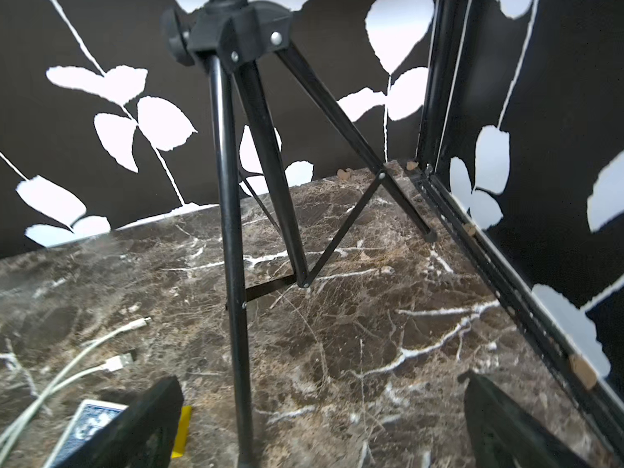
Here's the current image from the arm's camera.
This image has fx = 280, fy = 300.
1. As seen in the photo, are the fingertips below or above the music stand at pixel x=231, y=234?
Below.
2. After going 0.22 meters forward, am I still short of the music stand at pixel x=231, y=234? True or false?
False.
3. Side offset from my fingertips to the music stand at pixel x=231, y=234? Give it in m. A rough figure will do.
left 0.06
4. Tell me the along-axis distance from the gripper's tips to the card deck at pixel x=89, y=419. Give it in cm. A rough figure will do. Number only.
10
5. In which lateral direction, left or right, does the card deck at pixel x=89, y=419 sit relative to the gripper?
left
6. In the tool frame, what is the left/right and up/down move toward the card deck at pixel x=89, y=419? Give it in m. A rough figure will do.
left 0.22 and down 0.19
